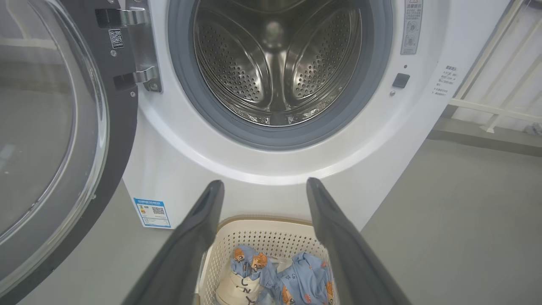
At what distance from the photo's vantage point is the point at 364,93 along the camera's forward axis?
34.4cm

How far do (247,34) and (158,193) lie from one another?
1.486 feet

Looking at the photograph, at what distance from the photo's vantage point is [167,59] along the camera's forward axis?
11.75 inches

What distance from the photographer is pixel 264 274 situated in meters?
0.43

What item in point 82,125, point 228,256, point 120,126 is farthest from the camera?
point 228,256

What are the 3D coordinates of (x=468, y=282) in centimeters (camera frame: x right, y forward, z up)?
(53.9, 53.3, -36.6)

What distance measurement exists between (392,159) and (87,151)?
1.575ft

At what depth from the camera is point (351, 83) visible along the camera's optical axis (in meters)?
0.35

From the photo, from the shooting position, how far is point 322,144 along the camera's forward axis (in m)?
0.41

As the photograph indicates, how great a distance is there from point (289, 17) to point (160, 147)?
452 mm

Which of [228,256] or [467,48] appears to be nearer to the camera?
[467,48]

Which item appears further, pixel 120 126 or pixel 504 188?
pixel 504 188

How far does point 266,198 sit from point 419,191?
68.5 centimetres

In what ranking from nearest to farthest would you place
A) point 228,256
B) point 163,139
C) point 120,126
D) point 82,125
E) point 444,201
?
point 82,125, point 120,126, point 163,139, point 228,256, point 444,201

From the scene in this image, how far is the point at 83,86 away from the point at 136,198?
0.33 metres

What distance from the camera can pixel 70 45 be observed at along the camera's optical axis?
177mm

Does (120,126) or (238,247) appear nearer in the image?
(120,126)

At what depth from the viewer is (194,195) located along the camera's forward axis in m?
0.46

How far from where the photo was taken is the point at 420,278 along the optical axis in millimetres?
532

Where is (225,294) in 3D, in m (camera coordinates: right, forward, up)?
(-0.087, 0.408, -0.290)

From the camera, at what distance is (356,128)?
385mm

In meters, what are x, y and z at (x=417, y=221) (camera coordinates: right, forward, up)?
(0.494, 0.687, -0.248)

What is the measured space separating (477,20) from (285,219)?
0.47 meters
